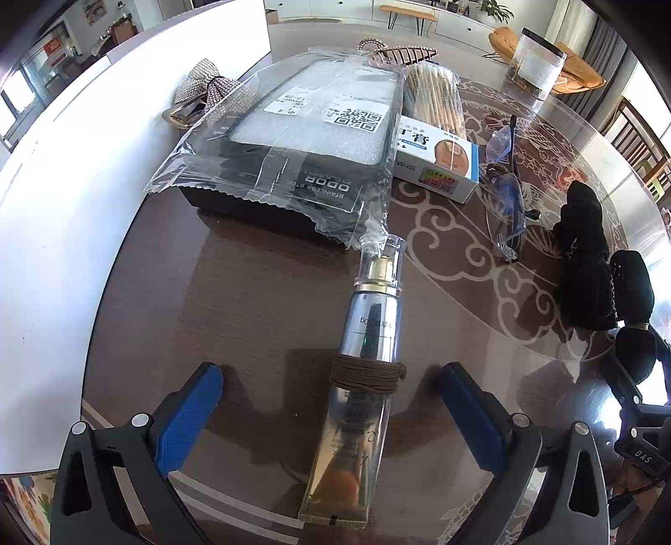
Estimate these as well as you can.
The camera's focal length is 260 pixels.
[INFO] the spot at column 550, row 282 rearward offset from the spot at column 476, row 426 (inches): 1.9
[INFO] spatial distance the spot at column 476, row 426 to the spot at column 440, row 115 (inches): 7.5
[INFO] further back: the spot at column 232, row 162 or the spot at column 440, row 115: spot at column 440, row 115
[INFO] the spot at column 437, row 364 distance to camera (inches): 4.2
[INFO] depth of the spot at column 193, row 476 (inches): 3.5
